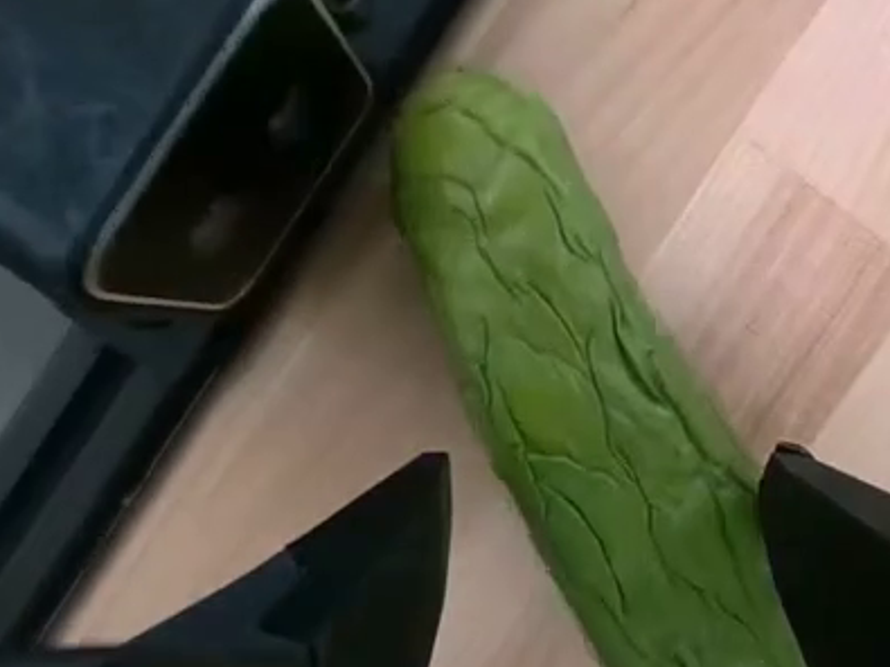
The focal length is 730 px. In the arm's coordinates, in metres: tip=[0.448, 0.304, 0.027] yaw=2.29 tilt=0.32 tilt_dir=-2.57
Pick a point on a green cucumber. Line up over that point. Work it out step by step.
Green cucumber: at (593, 454)
Where the gripper would land: (621, 484)
Offset right in the picture ≈ -0.005 m
Offset up in the picture ≈ 0.006 m
Picture right, in the arm's axes = (cos(yaw), sin(yaw)) = (cos(2.29), sin(2.29)) = (-0.659, 0.752)
Picture up, in the arm's axes = (-sin(yaw), cos(yaw)) = (-0.752, -0.659)
Move = offset right × picture right + offset up × picture up = -0.005 × (-0.659, 0.752) + 0.006 × (-0.752, -0.659) = (-0.001, -0.008) m
Target = tip + move = (0.448, 0.304) + (-0.001, -0.008) = (0.447, 0.296) m
Length of the move = √((-0.001)² + (-0.008)²) = 0.008 m
Lined up before the move (within 0.02 m)? 0.008 < 0.02, so yes
